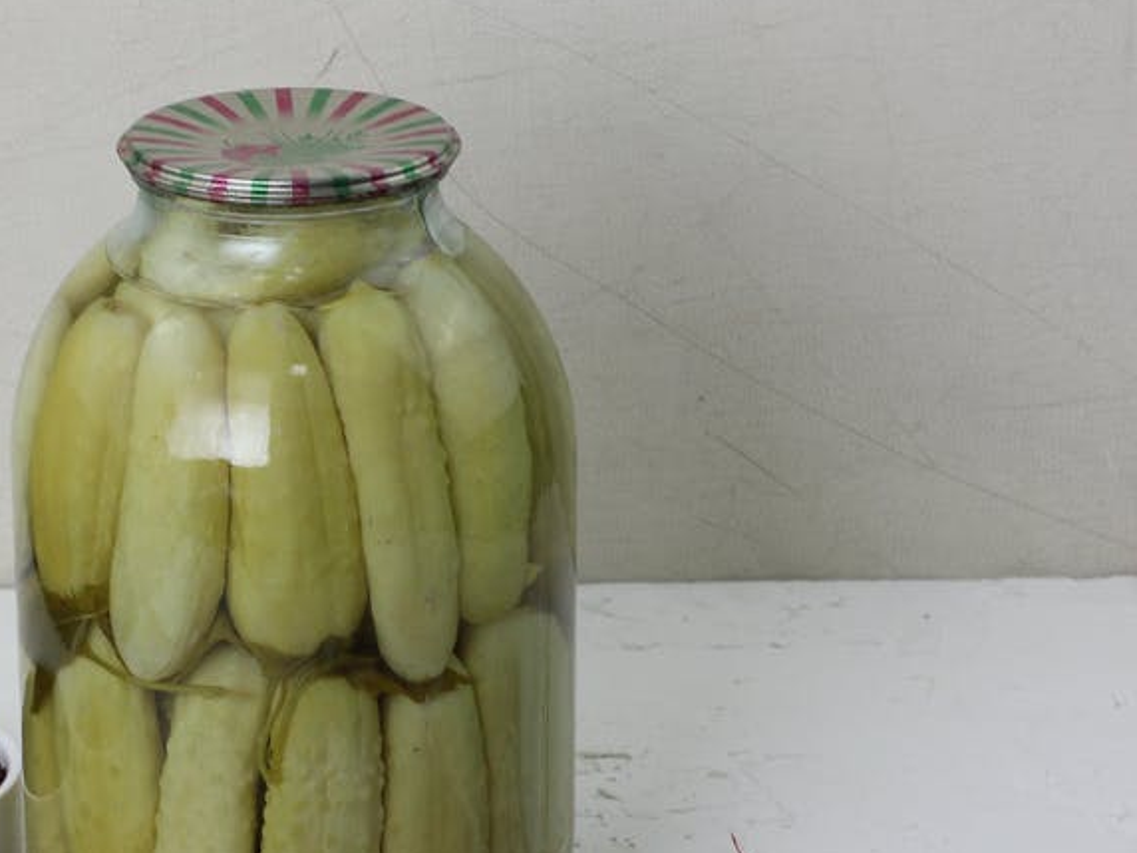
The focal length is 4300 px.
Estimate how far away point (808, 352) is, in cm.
151.9
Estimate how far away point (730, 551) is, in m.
1.563
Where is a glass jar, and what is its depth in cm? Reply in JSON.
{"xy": [297, 573], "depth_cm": 115.2}
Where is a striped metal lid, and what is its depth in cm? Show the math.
Pixel: (289, 148)
Edge pixels: (118, 148), (458, 144)
Size in pixels = sqrt((458 - 118)^2 + (148 - 144)^2) = 340 px
Real size: about 9.3 cm
Distance = focal length * real size / size in pixels = 4300 * 9.3 / 340 = 117.6 cm
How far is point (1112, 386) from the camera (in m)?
1.535
